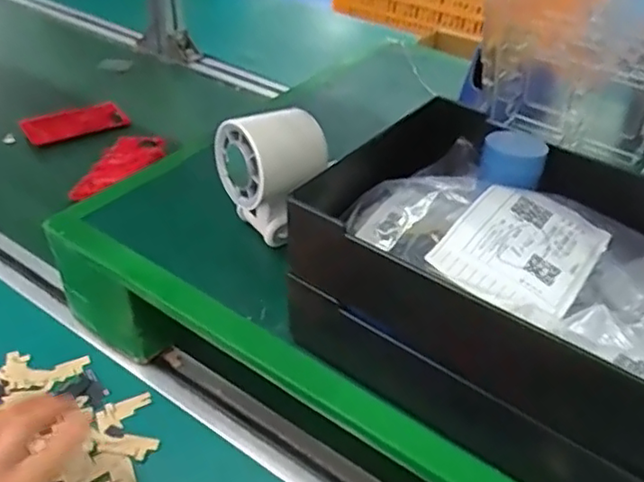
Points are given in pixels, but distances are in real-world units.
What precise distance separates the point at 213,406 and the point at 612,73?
35.8 cm

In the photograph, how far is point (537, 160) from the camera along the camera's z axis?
0.380 metres

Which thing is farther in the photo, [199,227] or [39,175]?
[39,175]

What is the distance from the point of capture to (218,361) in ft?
1.648

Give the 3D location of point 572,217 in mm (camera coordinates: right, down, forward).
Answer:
(144, -14, 367)

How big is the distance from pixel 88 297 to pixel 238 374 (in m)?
0.134

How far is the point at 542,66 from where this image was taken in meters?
0.381

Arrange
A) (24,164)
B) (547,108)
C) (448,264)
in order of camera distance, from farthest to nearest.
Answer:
1. (24,164)
2. (547,108)
3. (448,264)

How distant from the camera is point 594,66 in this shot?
0.343 m

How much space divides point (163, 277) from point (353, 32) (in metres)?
1.471

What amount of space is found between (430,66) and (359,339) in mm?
385

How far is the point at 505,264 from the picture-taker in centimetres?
32.5

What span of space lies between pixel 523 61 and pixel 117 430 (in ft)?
1.240

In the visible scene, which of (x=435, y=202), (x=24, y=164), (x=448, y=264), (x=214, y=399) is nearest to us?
(x=448, y=264)

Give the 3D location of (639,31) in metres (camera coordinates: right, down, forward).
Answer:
(0.161, -0.107, 0.326)

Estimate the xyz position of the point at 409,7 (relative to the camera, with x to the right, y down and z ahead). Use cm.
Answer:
(24.2, -64.9, 177.1)

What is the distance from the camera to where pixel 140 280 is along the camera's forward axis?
0.441 metres

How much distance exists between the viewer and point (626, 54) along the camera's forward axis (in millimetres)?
334

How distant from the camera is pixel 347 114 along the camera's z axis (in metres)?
0.698

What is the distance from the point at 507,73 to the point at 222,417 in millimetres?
318

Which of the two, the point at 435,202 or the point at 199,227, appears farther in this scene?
the point at 199,227

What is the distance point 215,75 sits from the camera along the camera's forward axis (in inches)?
40.90

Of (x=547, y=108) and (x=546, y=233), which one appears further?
(x=547, y=108)
